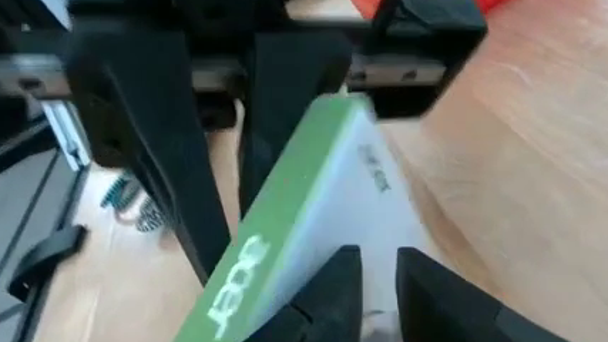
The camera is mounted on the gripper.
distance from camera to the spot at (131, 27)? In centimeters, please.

Somewhere near 12.9 cm.

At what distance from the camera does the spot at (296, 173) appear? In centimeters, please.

It's 10.2 cm away.

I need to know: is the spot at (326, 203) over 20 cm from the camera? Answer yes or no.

no

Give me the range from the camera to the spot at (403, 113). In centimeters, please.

It's 19.0 cm away.

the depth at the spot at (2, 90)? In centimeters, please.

The camera is 14.0 cm from the spot at (2, 90).

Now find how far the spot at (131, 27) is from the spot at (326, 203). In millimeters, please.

My estimate is 76 mm.

